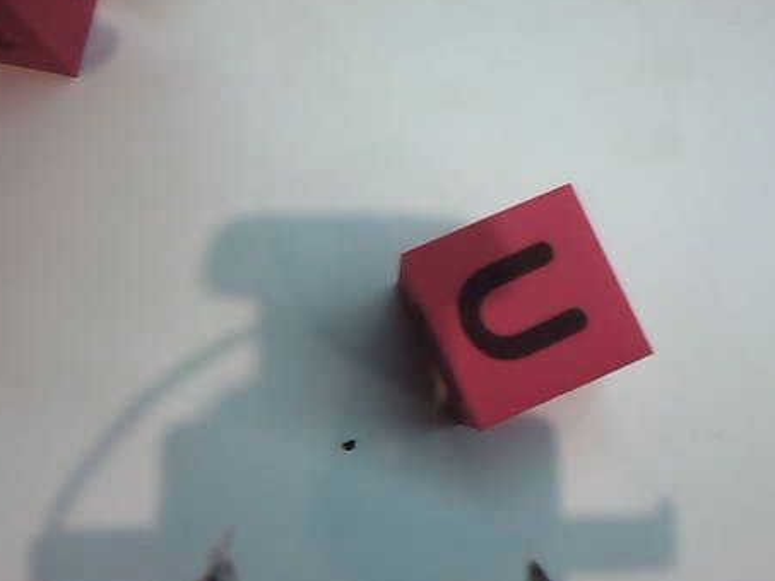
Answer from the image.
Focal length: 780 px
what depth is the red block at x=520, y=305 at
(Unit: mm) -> 201 millimetres.
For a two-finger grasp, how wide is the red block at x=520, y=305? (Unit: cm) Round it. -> 5 centimetres.
